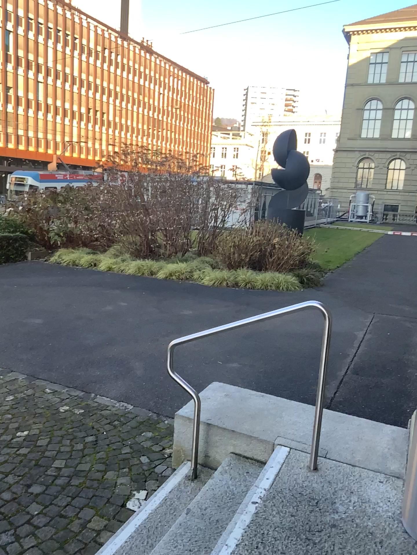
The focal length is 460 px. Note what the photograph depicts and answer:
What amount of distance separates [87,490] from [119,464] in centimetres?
34

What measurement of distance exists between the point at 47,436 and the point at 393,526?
255 cm

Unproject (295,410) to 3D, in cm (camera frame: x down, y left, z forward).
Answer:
(102, -65, 340)

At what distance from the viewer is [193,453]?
3.10m

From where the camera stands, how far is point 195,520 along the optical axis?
241cm

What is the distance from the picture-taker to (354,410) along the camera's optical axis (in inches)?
175

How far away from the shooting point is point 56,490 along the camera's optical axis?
9.78 feet

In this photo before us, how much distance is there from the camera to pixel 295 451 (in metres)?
2.86

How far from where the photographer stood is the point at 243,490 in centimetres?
263

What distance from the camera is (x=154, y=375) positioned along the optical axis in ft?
16.0

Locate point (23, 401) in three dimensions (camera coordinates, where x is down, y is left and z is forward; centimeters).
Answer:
(117, 166, 417)

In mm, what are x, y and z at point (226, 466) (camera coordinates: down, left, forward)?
(1232, -115, 2920)

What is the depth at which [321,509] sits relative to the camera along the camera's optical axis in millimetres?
2342

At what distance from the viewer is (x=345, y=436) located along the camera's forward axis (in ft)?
10.1
